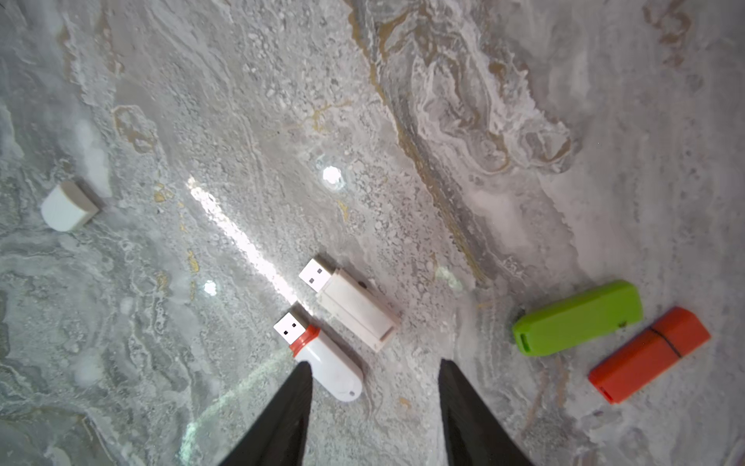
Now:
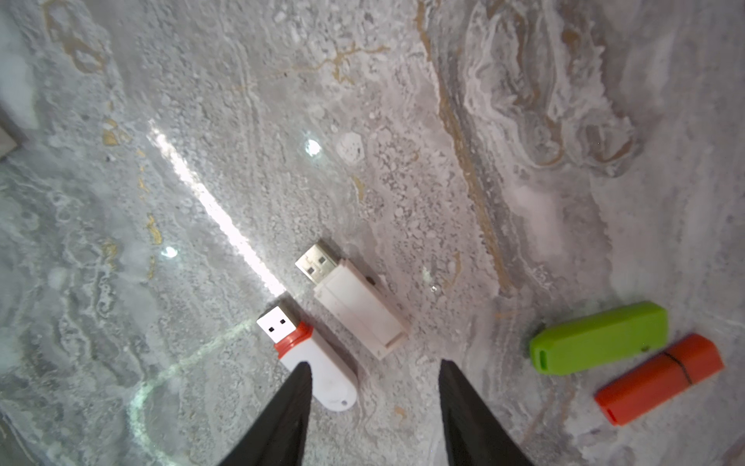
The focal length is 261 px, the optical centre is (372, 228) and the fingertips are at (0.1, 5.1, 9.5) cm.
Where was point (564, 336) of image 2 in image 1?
[539, 318]
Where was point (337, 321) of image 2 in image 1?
[339, 322]
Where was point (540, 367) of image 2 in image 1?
[524, 349]
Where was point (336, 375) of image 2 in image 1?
[342, 369]
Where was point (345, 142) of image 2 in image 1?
[328, 176]
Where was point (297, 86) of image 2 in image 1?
[287, 139]
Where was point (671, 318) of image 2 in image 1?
[648, 293]
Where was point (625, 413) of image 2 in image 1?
[619, 390]
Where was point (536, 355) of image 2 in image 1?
[518, 339]
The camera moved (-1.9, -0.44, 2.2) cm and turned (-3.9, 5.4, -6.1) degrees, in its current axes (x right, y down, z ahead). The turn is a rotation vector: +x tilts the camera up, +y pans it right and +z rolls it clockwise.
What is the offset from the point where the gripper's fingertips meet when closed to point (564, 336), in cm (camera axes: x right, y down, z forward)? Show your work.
Same point in image 1: (539, 318)
Lens distortion: small
Corrected for the turn = (539, 318) rotated by (3.9, -5.4, 6.1) degrees = (494, 309)
Shift in x = 494 - 564 = -70 px
Pixels from centre = 494 - 372 = 122 px
Depth = (focal length * move right - pixels from centre * move ahead) / shift = (261 * (-1.9) - 122 * 2.2) / (-70) = (-495.9 - 268.4) / (-70) = -764.3 / (-70) = 10.9 cm
Right of the camera ~ 8.0 cm
Down from the camera ~ 4.2 cm
Offset = (right, down, depth) - fingertips = (8.0, 4.2, 10.9) - (0.1, 5.1, 9.5) = (7.9, -0.9, 1.4) cm
If I closed now, would that point be between the fingertips? no
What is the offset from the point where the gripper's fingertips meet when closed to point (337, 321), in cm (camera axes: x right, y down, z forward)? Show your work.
Same point in image 1: (339, 322)
Lens distortion: small
Corrected for the turn = (339, 322) rotated by (3.9, -5.4, 6.1) degrees = (306, 299)
Shift in x = 306 - 337 = -31 px
Pixels from centre = 306 - 372 = -66 px
Depth = (focal length * move right - pixels from centre * move ahead) / shift = (261 * (-1.9) - (-66) * 2.2) / (-31) = (-495.9 - (-145.2)) / (-31) = -350.7 / (-31) = 11.3 cm
Right of the camera ~ -1.5 cm
Down from the camera ~ 3.7 cm
Offset = (right, down, depth) - fingertips = (-1.5, 3.7, 11.3) - (0.1, 5.1, 9.5) = (-1.6, -1.4, 1.8) cm
If I closed now, would that point be between the fingertips? no
